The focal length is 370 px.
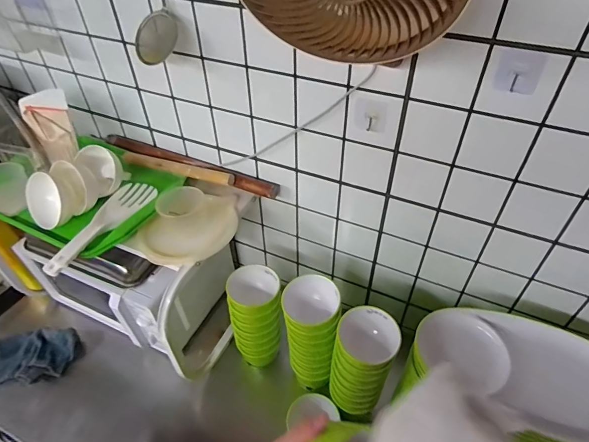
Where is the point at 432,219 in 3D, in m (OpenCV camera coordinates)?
(0.276, -0.003, 0.736)

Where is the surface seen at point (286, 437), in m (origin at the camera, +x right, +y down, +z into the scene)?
(-0.008, 0.227, 0.393)

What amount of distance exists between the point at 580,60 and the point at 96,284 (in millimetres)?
950

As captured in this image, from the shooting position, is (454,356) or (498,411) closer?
(498,411)

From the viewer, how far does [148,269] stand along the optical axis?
867mm

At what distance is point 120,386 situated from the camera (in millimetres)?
945

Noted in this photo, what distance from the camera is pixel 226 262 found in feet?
3.48

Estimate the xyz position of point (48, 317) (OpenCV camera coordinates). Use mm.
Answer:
(-698, 274, 1097)

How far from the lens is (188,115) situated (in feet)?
2.87

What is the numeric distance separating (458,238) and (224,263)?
612 mm

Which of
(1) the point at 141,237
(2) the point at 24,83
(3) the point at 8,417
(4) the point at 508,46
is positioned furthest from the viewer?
(2) the point at 24,83

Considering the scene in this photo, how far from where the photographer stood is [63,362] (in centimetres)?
96.5

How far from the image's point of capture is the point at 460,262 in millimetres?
776

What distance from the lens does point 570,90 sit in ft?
1.64

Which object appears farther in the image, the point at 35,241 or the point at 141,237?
the point at 35,241

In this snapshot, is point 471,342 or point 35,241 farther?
point 35,241

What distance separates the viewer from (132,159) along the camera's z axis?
3.086ft

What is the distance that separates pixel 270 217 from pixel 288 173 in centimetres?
16.0

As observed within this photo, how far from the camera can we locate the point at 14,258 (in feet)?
3.34

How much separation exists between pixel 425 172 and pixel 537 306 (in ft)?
1.25

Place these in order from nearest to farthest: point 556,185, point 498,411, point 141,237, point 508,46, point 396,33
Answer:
point 498,411 → point 396,33 → point 508,46 → point 556,185 → point 141,237

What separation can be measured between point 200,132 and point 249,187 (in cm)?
17.7

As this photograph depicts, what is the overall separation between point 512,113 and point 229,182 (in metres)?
0.57
